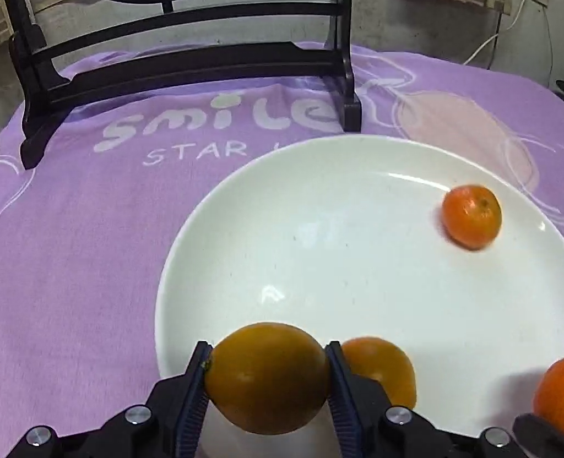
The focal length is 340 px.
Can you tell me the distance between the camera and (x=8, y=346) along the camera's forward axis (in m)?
0.152

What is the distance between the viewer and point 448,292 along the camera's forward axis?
0.181 meters

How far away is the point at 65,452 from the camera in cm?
5.9

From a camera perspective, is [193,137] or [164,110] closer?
[193,137]

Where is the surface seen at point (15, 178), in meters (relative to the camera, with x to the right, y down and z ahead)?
(-0.280, -0.064, 0.276)

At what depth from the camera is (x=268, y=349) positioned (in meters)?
0.096

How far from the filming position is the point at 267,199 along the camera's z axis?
0.696 feet

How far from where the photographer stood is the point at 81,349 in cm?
15.7

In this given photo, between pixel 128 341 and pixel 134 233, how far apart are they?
0.078 m

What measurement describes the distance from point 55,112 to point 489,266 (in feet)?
1.504

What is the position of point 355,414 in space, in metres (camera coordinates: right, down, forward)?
(0.020, 0.047, 0.076)

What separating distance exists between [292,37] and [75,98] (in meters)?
0.723

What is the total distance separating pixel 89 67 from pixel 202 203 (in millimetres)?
405

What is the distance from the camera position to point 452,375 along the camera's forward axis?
147 mm

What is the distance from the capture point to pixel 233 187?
202 millimetres

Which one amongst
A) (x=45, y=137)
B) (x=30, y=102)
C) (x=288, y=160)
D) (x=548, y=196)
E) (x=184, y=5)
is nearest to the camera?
(x=288, y=160)

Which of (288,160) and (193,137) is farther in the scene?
(193,137)

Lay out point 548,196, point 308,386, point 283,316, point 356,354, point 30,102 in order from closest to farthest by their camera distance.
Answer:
point 308,386 → point 356,354 → point 283,316 → point 548,196 → point 30,102

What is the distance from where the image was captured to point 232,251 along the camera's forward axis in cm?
19.1

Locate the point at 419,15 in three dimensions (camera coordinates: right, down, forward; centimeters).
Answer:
(40.5, -63.9, 79.3)

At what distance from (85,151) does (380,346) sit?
1.016 ft

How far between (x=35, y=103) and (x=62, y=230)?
20.1 centimetres

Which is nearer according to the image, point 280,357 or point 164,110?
point 280,357
